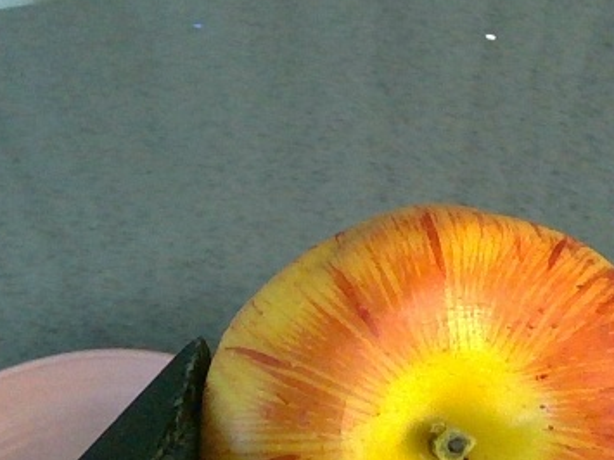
From the viewpoint of this photo, the surface at (300,42) is 46.3 centimetres away.
The range from the camera to the surface at (45,381) is 27.8 centimetres.
The estimated depth of the surface at (71,89) from the camera is 43.9 centimetres.
From the lens, the surface at (391,28) is about 47.0 centimetres away.
The depth of the surface at (552,178) is 37.2 centimetres.
